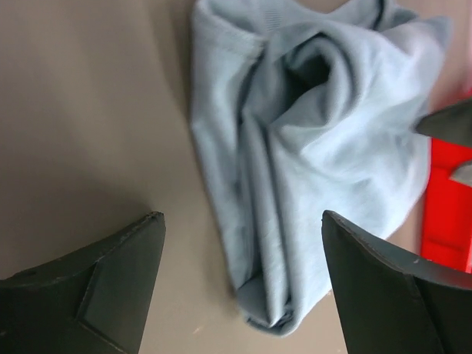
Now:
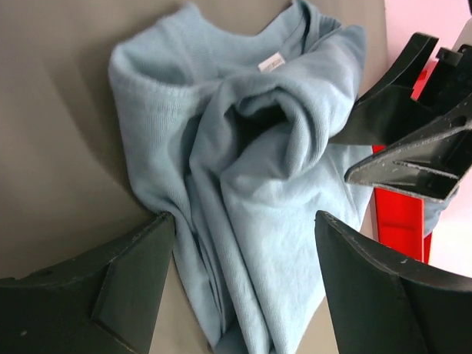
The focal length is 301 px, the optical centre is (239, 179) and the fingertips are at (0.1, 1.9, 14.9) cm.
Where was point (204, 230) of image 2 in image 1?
[246, 176]
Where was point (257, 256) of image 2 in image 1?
[293, 209]
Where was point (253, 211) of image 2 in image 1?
[298, 169]
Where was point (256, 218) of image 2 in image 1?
[299, 176]
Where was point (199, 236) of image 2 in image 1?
[241, 180]
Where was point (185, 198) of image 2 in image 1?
[234, 143]
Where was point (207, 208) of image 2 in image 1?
[251, 155]
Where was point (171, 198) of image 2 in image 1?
[222, 140]
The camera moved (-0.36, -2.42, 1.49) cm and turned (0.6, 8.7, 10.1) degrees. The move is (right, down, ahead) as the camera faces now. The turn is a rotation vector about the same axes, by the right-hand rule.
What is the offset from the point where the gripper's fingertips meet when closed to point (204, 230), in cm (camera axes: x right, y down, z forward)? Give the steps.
In image 1: (246, 176)
Lens distortion: small
With the camera's turn undone = (246, 176) rotated by (-0.6, -8.7, -10.1) degrees = (200, 182)
Parallax in y = 182 - 230 = -48 px
Pixels from centre = 182 - 179 = 3 px
Depth = (focal length × move down - pixels from centre × move ahead) / parallax = (301 × (-2.42) - 3 × 1.49) / (-48) = (-728.42 - 4.47) / (-48) = -732.89 / (-48) = 15.3 cm
Right of the camera = (x - centre x) × depth / focal length = (204 - 239) × 15.3 / 301 = -1.8 cm
Down from the camera = (y - centre y) × depth / focal length = (230 - 179) × 15.3 / 301 = 2.6 cm
Offset = (right, down, depth) - fingertips = (-1.8, 2.6, 15.3) - (0.1, 1.9, 14.9) = (-1.9, 0.7, 0.4) cm
Is that point where the fingertips would close? yes
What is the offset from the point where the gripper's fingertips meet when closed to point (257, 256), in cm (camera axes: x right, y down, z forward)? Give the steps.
In image 1: (293, 209)
Lens distortion: small
With the camera's turn undone = (293, 209) rotated by (-0.6, -8.7, -10.1) degrees = (252, 206)
Parallax in y = 206 - 256 = -50 px
Pixels from centre = 206 - 179 = 27 px
Depth = (focal length × move down - pixels from centre × move ahead) / parallax = (301 × (-2.42) - 27 × 1.49) / (-50) = (-728.42 - 40.23) / (-50) = -768.65 / (-50) = 15.4 cm
Right of the camera = (x - centre x) × depth / focal length = (257 - 239) × 15.4 / 301 = 0.9 cm
Down from the camera = (y - centre y) × depth / focal length = (256 - 179) × 15.4 / 301 = 3.9 cm
Offset = (right, down, depth) - fingertips = (0.9, 3.9, 15.4) - (0.1, 1.9, 14.9) = (0.8, 2.0, 0.5) cm
Is that point where the fingertips would close? maybe
